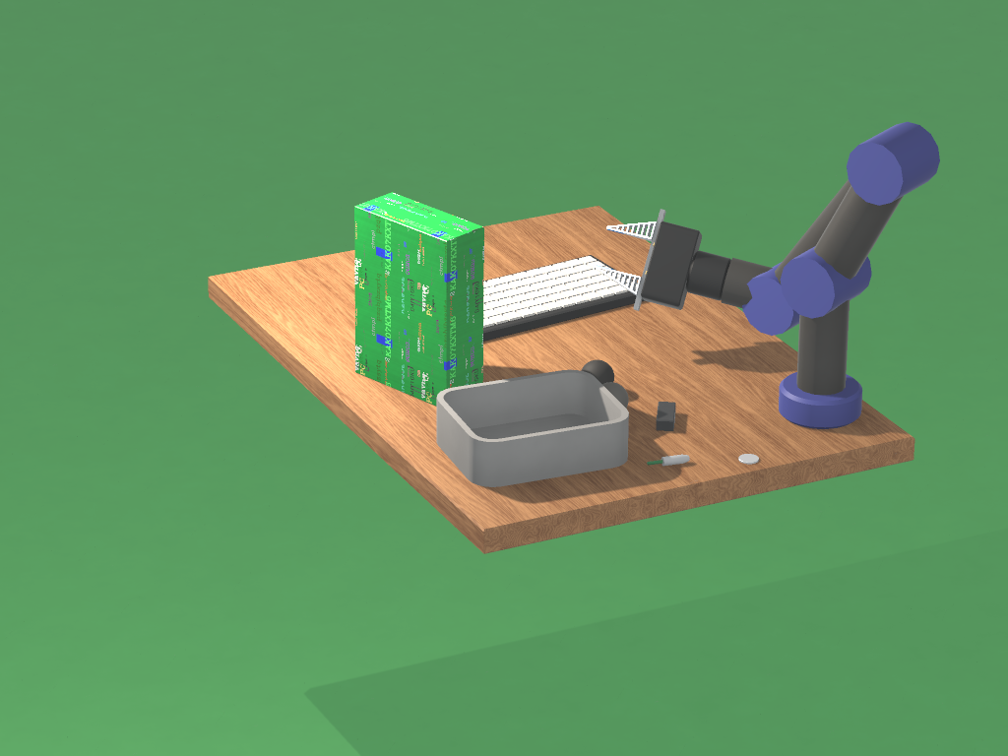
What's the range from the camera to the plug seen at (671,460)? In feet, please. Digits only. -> 14.6
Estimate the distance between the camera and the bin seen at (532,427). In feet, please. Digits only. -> 14.8
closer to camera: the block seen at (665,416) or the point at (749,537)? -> block seen at (665,416)
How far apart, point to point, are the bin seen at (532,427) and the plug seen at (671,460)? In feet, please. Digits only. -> 0.6
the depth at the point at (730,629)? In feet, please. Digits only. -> 18.2
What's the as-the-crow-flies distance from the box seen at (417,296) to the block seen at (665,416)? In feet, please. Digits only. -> 1.0
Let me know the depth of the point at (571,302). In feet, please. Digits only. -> 15.8
